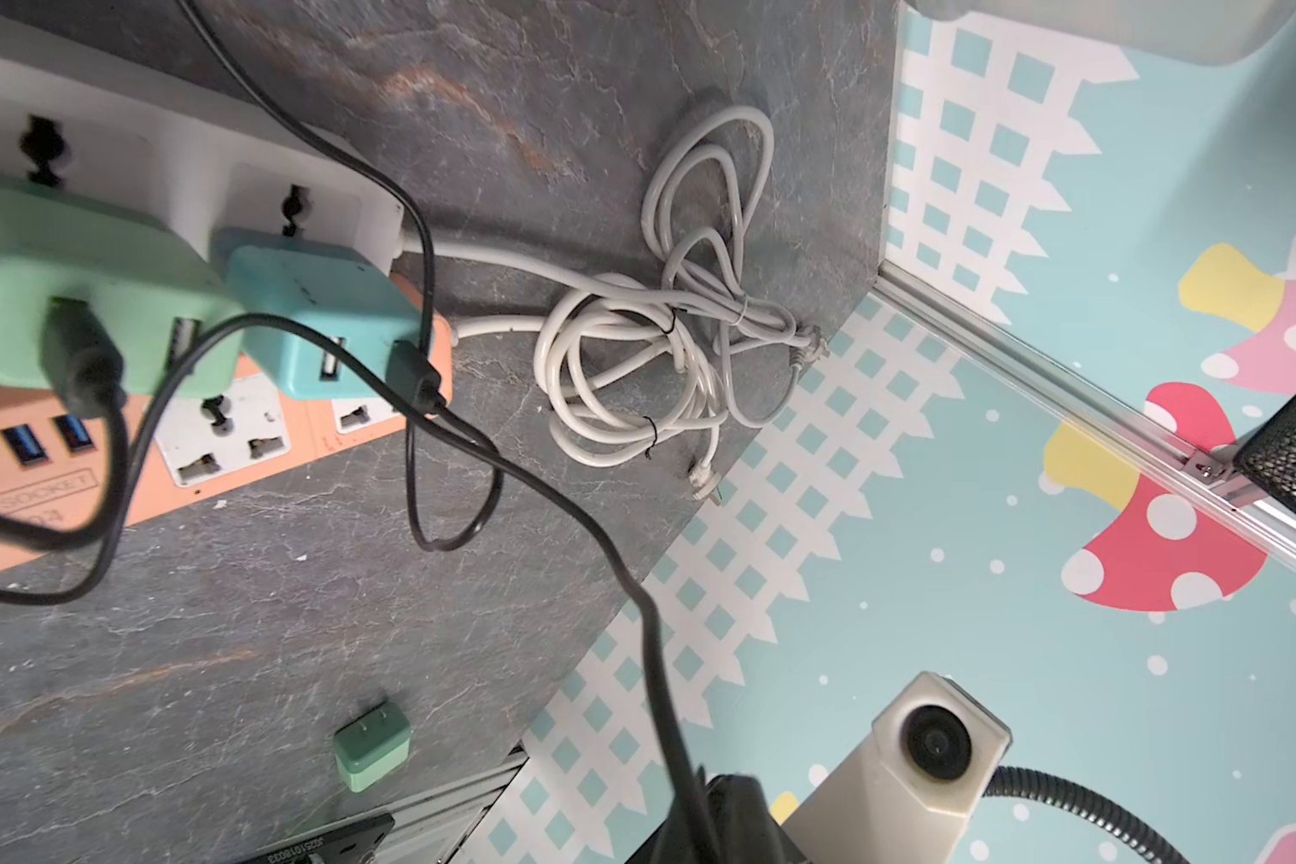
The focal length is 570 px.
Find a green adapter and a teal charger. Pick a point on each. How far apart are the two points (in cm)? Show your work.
Green adapter: at (372, 744), depth ≈ 38.2 cm
Teal charger: at (303, 281), depth ≈ 15.1 cm
Difference in the image plane ≈ 24.1 cm
Depth difference = 38.2 - 15.1 = 23.1 cm
Total distance = sqrt(difference in the image plane^2 + depth difference^2) = sqrt(24.1^2 + 23.1^2) = 33.4 cm
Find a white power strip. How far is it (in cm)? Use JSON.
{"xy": [178, 153], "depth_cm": 14.1}
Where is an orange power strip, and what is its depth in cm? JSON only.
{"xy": [36, 487], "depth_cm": 15.7}
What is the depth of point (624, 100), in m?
0.269
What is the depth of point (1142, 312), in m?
0.527
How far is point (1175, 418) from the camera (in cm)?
60.0
